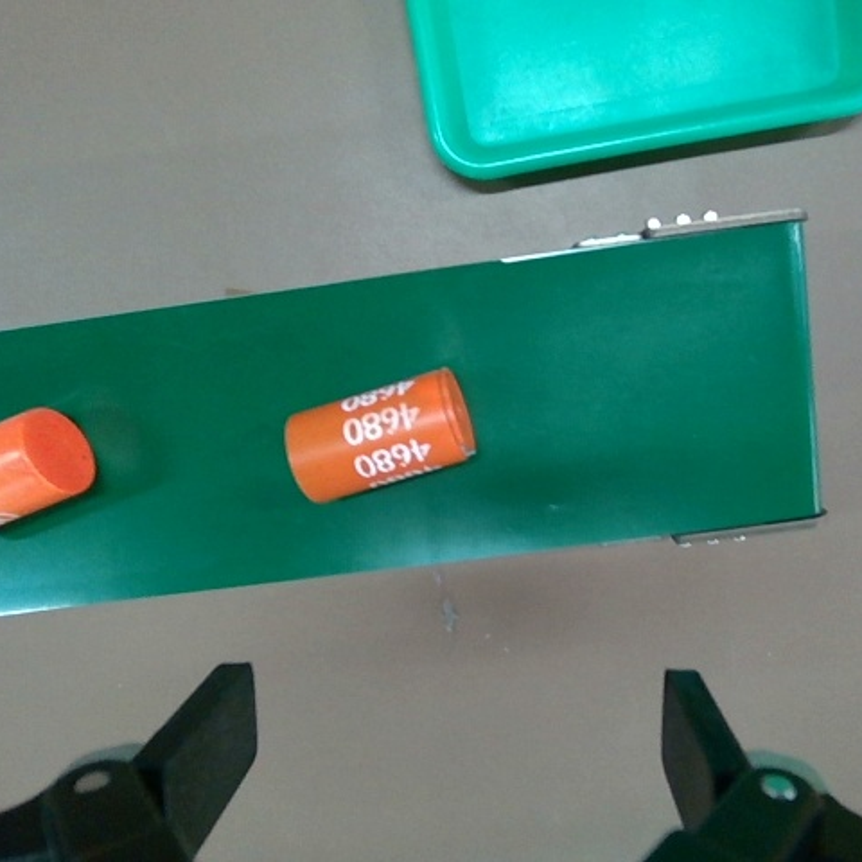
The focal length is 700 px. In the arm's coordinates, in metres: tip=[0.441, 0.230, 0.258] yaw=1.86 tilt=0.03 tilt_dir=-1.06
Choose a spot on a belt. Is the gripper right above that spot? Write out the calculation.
Belt: at (650, 397)
Where the gripper would land: (498, 505)
Offset right in the picture ≈ 0.077 m
Offset up in the picture ≈ 0.053 m
Picture right, in the arm's axes = (cos(yaw), sin(yaw)) = (cos(1.86), sin(1.86)) = (-0.285, 0.958)
Picture up, in the arm's axes = (-sin(yaw), cos(yaw)) = (-0.958, -0.285)
Move = offset right · picture right + offset up · picture up = 0.077 · (-0.285, 0.958) + 0.053 · (-0.958, -0.285) = (-0.073, 0.059) m
Goal = tip + move = (0.441, 0.230) + (-0.073, 0.059) = (0.368, 0.289) m
Length of the move = √((-0.073)² + 0.059²) = 0.094 m
Lined up (within 0.02 m)? 0.094 ≥ 0.02, so no
